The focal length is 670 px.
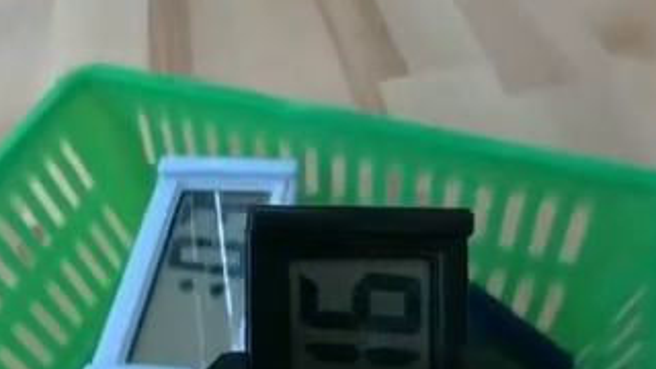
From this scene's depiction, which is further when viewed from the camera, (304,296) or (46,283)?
(46,283)

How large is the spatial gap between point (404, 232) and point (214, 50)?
202 millimetres

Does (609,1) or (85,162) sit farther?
(609,1)

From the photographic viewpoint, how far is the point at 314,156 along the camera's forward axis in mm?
159

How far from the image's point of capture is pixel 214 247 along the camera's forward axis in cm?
14.3

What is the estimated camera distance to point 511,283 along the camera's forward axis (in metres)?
0.157

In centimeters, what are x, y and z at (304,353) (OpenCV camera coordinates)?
(-0.3, 2.4, 9.1)

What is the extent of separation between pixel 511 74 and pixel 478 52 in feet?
0.058

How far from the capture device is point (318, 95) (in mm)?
252

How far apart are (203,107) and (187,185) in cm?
2.1

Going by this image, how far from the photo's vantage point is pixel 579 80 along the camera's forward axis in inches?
9.72

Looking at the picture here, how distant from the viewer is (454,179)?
14.9cm

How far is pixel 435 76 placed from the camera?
0.836 feet

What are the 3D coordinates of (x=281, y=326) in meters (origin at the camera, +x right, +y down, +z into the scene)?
(-0.007, 0.020, 0.092)

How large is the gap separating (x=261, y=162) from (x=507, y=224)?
0.057 meters

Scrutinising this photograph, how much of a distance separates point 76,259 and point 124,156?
0.031 m

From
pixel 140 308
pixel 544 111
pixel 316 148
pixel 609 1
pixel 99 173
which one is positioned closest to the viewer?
pixel 140 308

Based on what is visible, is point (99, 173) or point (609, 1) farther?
point (609, 1)

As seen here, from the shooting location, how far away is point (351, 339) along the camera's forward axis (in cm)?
9.2

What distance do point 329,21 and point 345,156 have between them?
0.471 ft

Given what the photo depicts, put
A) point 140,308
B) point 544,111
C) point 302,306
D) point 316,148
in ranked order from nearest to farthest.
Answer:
point 302,306 < point 140,308 < point 316,148 < point 544,111

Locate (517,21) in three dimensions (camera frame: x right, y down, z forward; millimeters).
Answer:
(75, -64, 275)

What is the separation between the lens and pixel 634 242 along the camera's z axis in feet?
0.440
